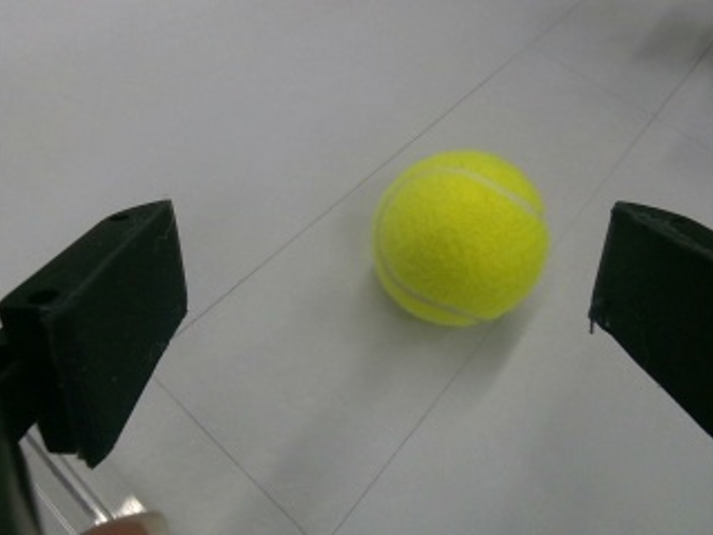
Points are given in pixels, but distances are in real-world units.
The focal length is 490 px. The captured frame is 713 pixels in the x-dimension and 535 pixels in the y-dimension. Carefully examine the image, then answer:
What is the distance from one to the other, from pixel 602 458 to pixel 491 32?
0.274 m

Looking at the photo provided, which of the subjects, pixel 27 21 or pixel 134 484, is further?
pixel 27 21

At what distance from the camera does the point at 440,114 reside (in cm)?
27.6

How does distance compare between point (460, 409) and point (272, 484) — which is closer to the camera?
point (272, 484)

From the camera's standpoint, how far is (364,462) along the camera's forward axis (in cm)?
17.2

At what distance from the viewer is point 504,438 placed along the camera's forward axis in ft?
0.603

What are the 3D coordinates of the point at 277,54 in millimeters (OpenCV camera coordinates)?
(-47, -126, 286)

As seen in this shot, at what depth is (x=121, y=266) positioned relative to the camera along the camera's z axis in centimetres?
7.5

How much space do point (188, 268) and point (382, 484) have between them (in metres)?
0.115

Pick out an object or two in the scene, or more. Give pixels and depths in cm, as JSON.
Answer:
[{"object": "ball", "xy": [460, 237], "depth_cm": 15.9}]

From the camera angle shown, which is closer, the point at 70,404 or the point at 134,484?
the point at 70,404

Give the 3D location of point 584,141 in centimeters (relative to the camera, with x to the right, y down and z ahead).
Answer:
(13.4, -7.4, 28.1)

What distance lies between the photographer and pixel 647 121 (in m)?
0.299

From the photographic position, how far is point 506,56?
1.036ft

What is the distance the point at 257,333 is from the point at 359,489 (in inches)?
2.74

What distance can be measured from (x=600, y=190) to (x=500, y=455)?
16.0 cm

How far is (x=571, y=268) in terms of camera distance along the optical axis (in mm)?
231

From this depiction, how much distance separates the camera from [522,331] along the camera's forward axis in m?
0.209
